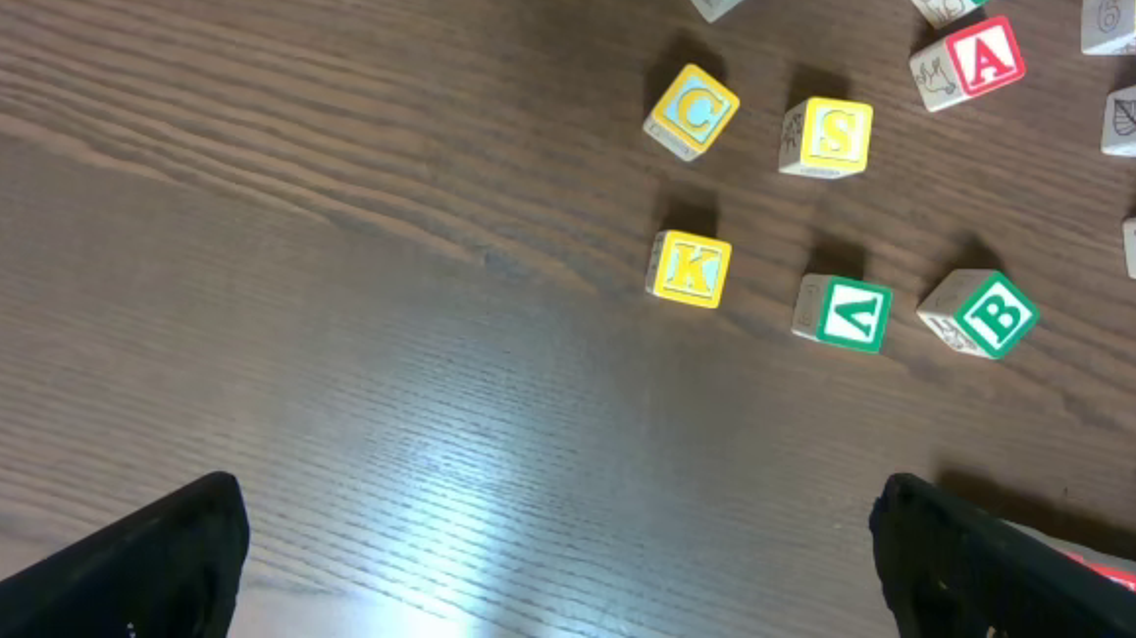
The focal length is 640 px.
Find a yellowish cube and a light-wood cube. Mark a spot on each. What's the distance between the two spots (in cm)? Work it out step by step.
Yellowish cube: pixel (691, 258), depth ≈ 28.5 cm
Light-wood cube: pixel (970, 65), depth ≈ 28.2 cm
Offset across the image ≈ 15.1 cm
Depth offset = 28.5 - 28.2 = 0.3 cm
Total distance = sqrt(offset across the image^2 + depth offset^2) = sqrt(15.1^2 + 0.3^2) = 15.1 cm
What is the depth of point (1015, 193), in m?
0.314
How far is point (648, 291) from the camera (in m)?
0.300
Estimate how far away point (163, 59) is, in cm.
31.2
